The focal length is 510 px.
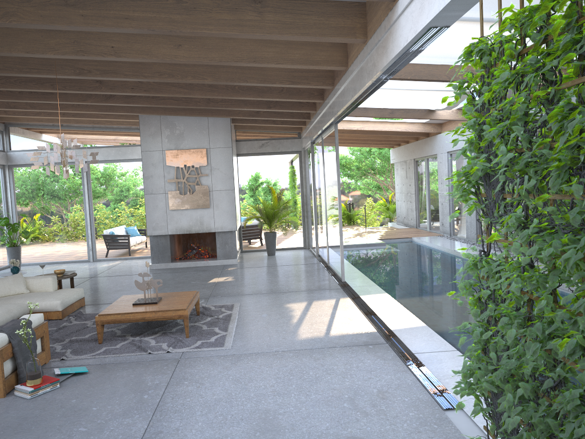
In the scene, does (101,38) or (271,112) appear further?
(271,112)

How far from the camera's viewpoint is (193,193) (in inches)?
453

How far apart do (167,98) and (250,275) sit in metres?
3.77

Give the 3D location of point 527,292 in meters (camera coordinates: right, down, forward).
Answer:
(1.06, 0.33, 2.28)

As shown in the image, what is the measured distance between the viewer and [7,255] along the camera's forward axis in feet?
43.4

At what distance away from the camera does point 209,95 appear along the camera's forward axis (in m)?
8.55

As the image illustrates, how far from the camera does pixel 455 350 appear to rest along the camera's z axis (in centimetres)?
498

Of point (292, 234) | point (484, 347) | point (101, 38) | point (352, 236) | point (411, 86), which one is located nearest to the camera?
point (484, 347)

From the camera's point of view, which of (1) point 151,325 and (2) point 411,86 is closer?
(1) point 151,325

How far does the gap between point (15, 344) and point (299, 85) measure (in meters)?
4.99

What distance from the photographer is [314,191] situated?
12.0 m

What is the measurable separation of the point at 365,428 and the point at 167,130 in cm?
929

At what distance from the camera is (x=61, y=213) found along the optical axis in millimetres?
13489

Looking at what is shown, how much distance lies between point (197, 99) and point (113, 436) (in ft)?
23.8

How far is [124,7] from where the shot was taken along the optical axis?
4989mm

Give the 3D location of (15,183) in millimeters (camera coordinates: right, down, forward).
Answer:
(-7320, -957, 13370)

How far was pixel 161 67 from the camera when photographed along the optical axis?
24.1 ft

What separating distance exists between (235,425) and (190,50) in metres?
4.46

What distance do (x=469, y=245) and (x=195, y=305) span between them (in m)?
8.22

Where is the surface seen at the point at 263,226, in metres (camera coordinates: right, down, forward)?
(-0.79, 0.20, 13.85)

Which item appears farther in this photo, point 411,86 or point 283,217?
point 283,217

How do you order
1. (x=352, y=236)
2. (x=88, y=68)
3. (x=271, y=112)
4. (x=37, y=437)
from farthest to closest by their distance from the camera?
1. (x=352, y=236)
2. (x=271, y=112)
3. (x=88, y=68)
4. (x=37, y=437)

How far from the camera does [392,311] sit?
663 cm
